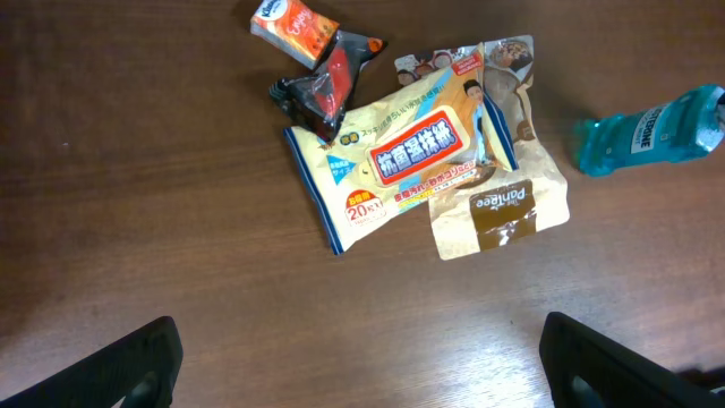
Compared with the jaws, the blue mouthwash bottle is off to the right.
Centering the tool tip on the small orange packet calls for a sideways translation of 2.5 in to the left.
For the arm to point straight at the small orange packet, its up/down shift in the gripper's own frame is 2.7 in up.
